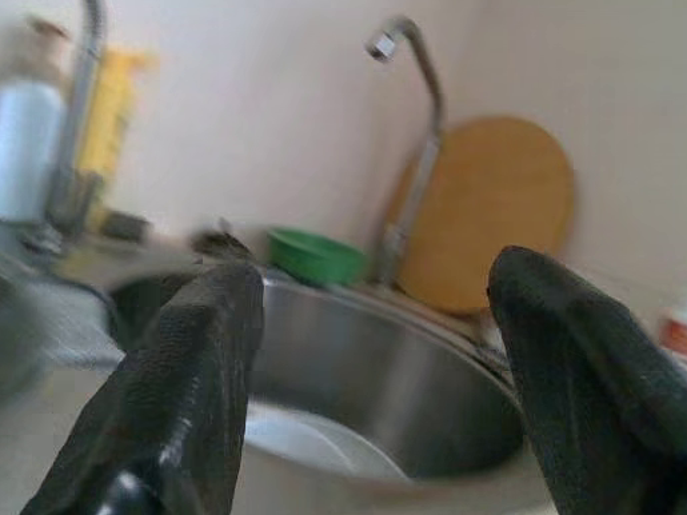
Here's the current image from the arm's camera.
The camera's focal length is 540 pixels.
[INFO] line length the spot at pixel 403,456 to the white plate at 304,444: 11 centimeters
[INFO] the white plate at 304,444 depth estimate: 56 centimeters
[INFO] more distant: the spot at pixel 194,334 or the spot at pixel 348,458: the spot at pixel 348,458
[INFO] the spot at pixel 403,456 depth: 59 centimeters
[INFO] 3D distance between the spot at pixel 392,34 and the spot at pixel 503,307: 56 centimeters
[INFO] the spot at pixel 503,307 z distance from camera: 10 centimeters
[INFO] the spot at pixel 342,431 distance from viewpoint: 62 centimeters
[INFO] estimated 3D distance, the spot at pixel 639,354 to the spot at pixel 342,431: 58 centimeters
